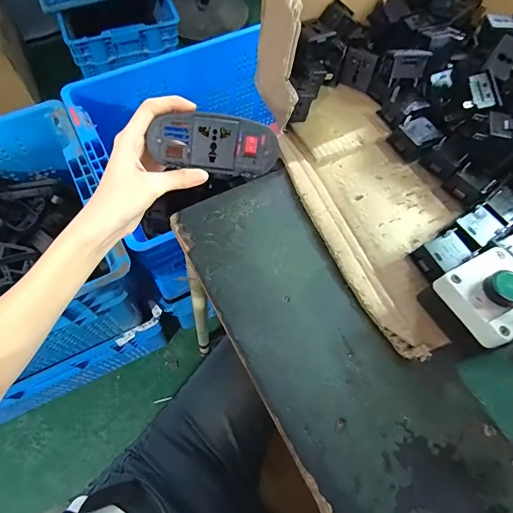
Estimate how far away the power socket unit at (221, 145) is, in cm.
32.0
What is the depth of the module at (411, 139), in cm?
39.9
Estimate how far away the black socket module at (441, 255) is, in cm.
34.5
